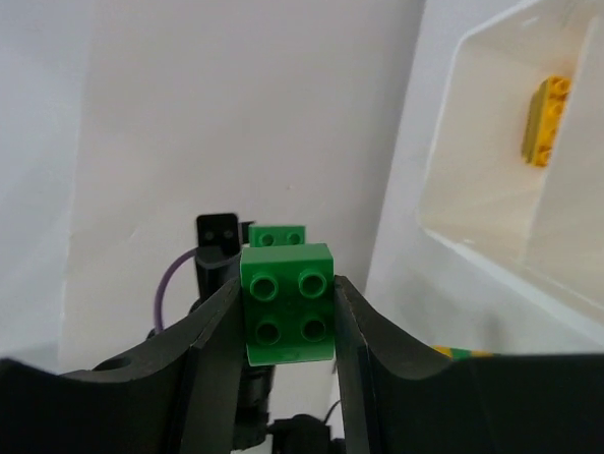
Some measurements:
3D distance between pixel 427,99 and pixel 46,183 = 0.693 m
pixel 46,183 camera range = 0.755 m
viewer distance to pixel 84,318 = 0.747 m
pixel 276,398 ↔ pixel 10,117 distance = 0.744 m
